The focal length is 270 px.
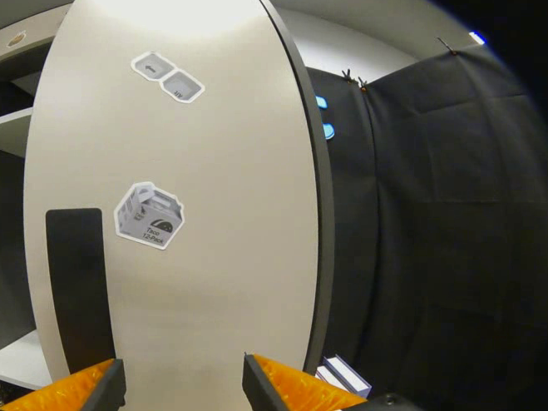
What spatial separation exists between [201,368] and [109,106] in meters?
0.306

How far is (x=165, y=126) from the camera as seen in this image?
22.1 centimetres

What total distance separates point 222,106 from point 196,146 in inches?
2.26

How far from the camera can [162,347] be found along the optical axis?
0.651ft

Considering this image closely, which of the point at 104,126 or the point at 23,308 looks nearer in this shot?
the point at 104,126

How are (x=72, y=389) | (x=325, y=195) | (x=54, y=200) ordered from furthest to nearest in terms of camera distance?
(x=325, y=195)
(x=54, y=200)
(x=72, y=389)

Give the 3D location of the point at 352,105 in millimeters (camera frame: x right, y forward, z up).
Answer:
(415, 1166, 534)

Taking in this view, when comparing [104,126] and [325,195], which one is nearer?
[104,126]

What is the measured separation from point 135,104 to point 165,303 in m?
0.213

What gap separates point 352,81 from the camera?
122.1 centimetres

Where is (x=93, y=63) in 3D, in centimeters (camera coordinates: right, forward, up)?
(-16.4, 19.8, 18.3)

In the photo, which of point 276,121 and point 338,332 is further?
point 338,332

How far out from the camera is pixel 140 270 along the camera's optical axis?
0.650ft

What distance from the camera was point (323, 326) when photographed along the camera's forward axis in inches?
10.66

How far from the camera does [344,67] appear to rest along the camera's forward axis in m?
1.268

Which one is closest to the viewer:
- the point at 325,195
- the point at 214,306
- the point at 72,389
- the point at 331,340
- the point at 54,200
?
the point at 72,389

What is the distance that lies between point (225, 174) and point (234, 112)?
74 millimetres

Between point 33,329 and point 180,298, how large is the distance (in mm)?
471

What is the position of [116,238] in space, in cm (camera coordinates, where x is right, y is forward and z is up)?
(-13.0, 19.2, -2.9)

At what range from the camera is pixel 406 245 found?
3.170ft

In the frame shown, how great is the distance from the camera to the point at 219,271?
0.748ft

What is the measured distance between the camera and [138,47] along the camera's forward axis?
0.220 m

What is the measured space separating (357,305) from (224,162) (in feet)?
3.376
